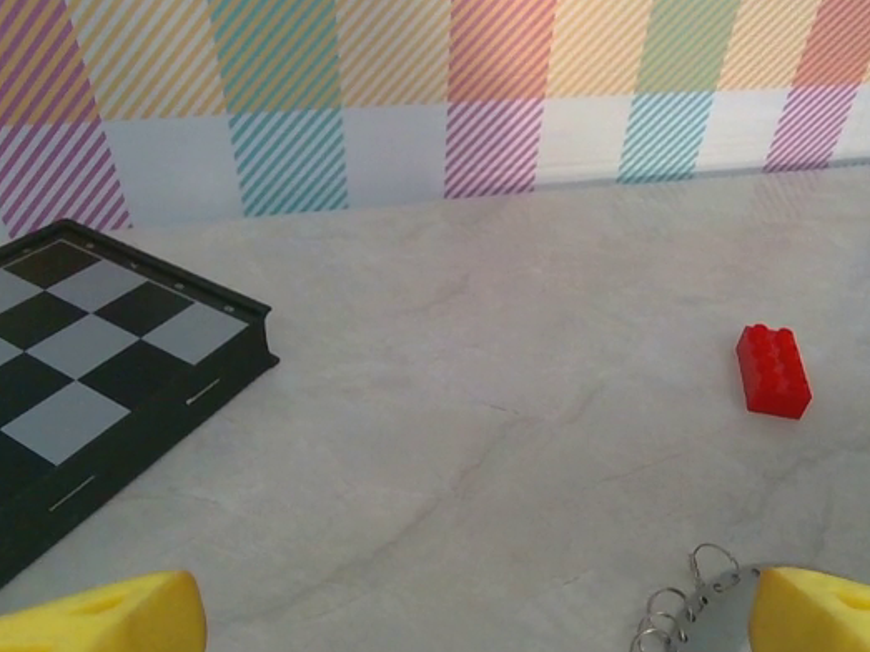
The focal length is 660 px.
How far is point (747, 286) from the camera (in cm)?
50.3
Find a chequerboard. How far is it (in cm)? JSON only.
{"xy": [75, 336], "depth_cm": 34.8}
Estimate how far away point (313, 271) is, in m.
0.48
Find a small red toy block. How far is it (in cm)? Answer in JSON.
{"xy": [771, 365], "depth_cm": 40.1}
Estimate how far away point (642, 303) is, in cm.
47.6
